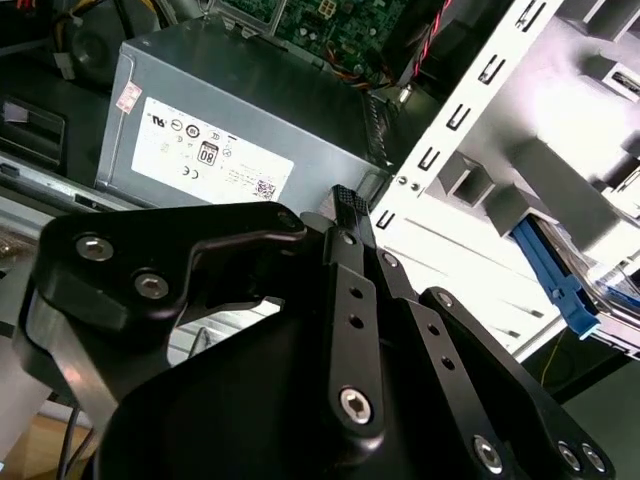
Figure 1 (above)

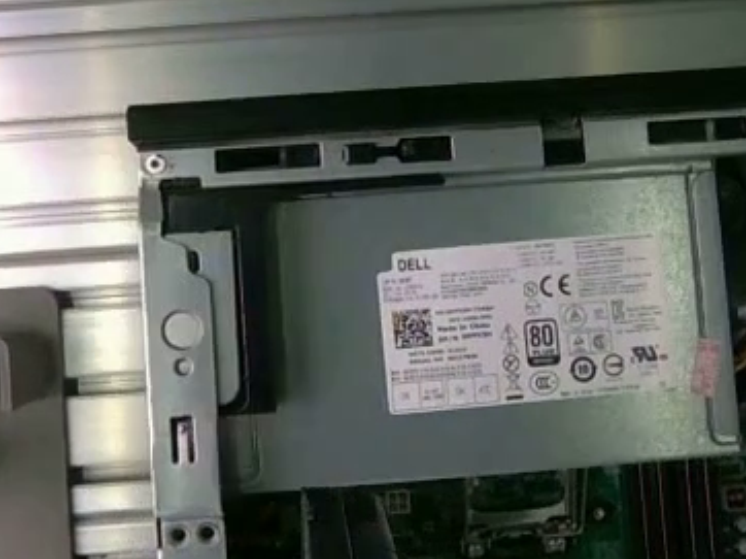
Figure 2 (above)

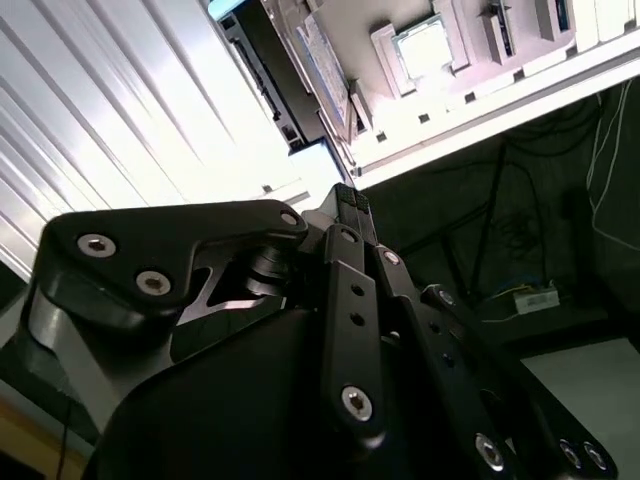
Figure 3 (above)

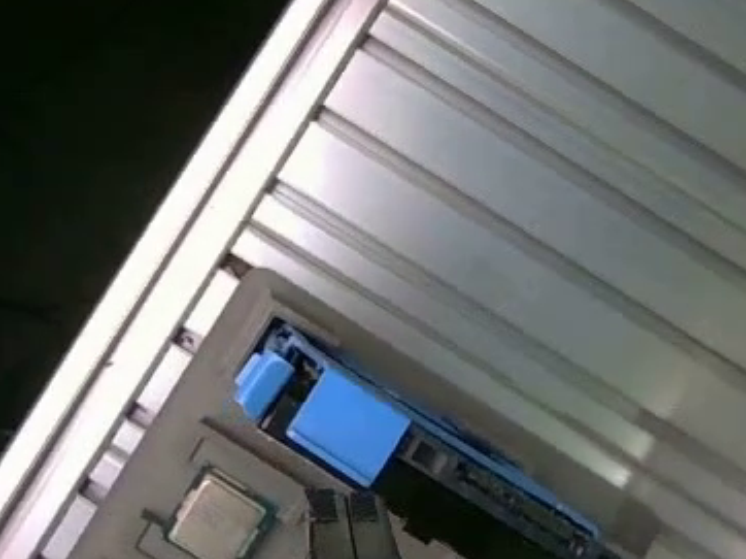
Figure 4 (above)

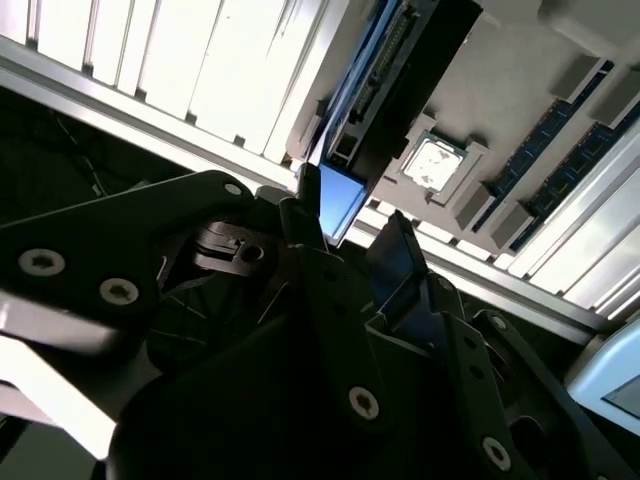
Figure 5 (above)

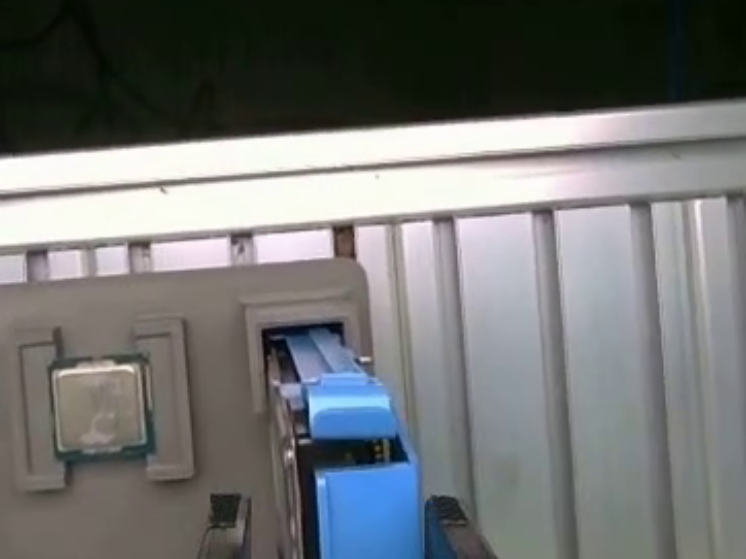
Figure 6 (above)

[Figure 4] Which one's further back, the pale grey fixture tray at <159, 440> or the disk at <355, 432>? The pale grey fixture tray
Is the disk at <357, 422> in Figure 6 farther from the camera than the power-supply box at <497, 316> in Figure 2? No
